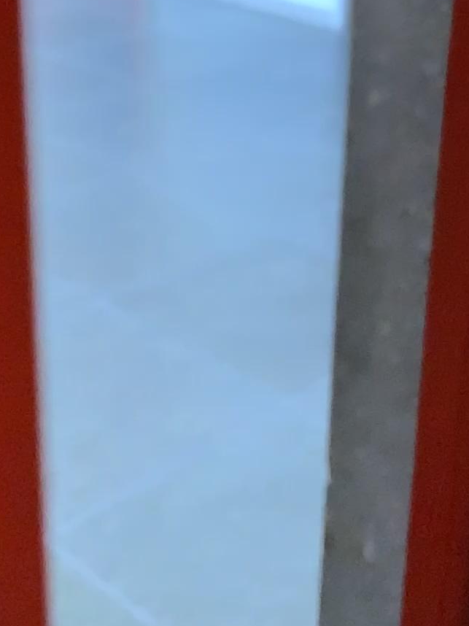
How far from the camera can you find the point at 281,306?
322cm

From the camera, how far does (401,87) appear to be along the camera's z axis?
42 cm

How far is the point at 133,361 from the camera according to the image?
2948 millimetres

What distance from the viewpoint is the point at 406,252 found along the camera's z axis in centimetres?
45

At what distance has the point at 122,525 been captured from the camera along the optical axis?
7.84 ft

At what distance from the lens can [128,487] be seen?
8.23 feet

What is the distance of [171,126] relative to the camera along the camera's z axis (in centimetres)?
455

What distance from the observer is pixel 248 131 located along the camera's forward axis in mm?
4431

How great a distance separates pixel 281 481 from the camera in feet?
8.33
